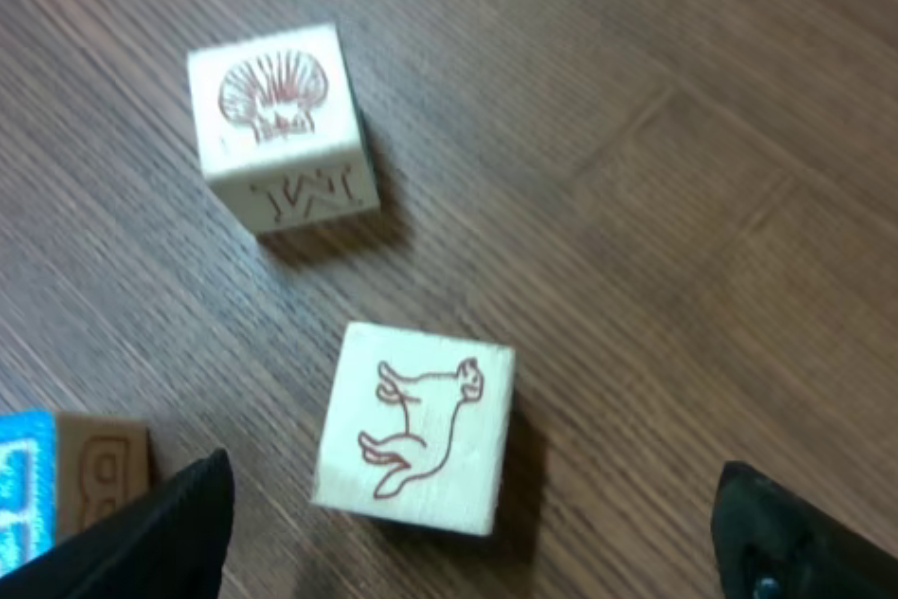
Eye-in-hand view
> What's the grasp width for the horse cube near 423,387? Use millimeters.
approximately 29 millimeters
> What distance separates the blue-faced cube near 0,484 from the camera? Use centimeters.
approximately 9.6 centimeters
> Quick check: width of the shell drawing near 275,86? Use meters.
approximately 0.021 meters
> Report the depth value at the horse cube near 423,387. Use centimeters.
approximately 10.2 centimeters
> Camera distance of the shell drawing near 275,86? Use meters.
approximately 0.119 meters
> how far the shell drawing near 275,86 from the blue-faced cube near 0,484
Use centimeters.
approximately 8.1 centimeters
